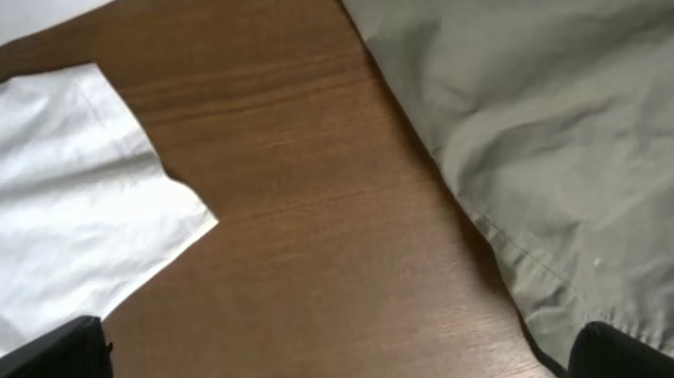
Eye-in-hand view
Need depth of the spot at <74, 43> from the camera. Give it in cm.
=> About 32.6 centimeters.
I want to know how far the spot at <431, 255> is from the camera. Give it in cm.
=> About 34.6 centimeters.
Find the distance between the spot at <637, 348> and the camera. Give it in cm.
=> About 8.0 centimeters.
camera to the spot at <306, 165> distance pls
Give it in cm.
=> About 33.8 centimeters.
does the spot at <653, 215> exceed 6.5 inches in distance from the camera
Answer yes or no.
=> Yes.
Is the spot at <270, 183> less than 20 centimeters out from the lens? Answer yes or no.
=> No.
